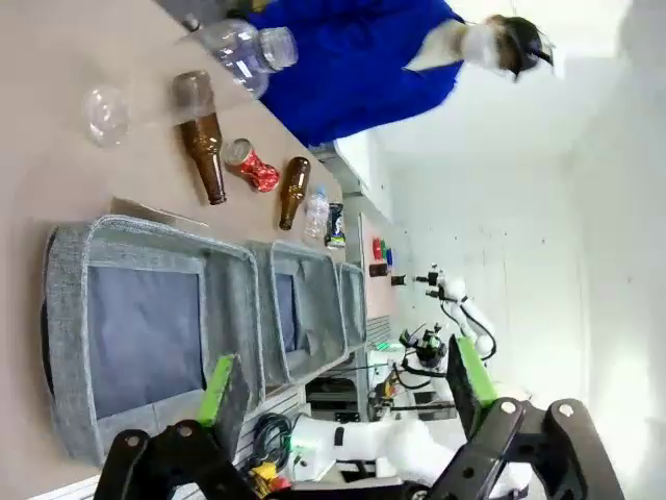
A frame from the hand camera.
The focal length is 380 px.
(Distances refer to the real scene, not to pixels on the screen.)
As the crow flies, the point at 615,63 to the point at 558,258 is 1.87 metres.
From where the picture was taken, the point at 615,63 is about 1.62 metres away.
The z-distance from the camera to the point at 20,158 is 0.25 metres.
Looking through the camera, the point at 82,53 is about 0.31 metres away.
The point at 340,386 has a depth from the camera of 2.32 metres.
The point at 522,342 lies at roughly 3.10 metres from the camera.
